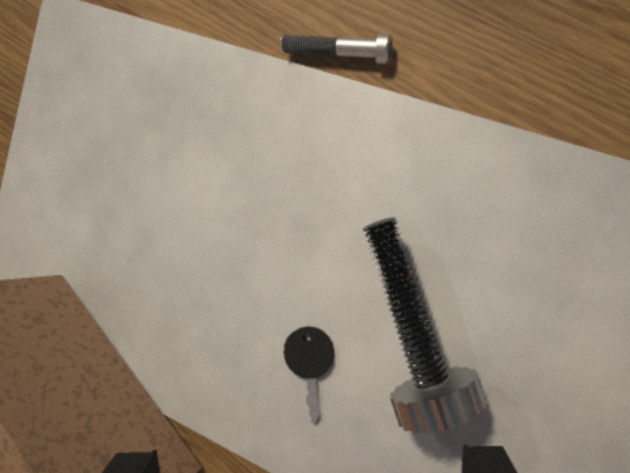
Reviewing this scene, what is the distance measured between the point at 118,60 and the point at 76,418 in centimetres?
18.8

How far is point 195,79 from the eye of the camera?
228 millimetres

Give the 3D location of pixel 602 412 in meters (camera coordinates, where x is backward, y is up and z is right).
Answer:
(-0.162, -0.075, 0.123)

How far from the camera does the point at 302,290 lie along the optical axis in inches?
8.16

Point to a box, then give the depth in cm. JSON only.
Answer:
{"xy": [16, 423], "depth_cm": 17.7}

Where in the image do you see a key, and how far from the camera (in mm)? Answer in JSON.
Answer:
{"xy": [309, 361], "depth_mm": 202}

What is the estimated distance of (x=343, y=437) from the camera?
19.9 centimetres

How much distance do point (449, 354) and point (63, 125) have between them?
250 millimetres

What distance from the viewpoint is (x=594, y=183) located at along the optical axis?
0.166 m

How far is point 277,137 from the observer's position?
0.698ft

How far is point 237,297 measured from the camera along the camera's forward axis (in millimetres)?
219

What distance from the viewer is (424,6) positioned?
191mm

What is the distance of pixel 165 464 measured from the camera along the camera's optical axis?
211mm

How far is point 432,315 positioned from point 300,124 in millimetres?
113

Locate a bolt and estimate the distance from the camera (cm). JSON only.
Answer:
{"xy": [431, 385], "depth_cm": 16.1}

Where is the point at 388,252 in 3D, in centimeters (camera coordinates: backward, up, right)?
(-16.8, -0.7, 3.0)
